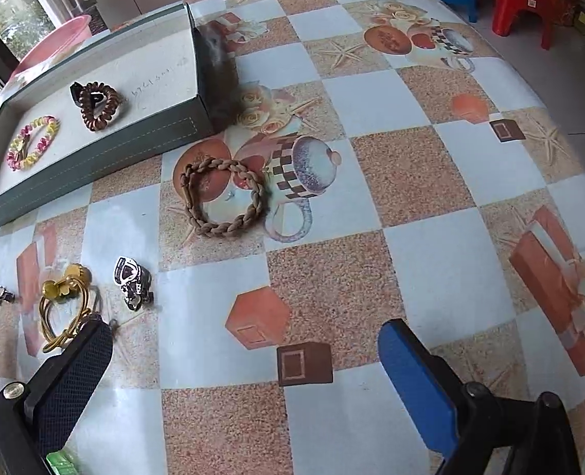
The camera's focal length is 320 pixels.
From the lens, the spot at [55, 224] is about 197 mm away.
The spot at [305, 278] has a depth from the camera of 158 mm.
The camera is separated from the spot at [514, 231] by 153 mm.
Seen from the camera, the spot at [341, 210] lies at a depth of 173 mm.
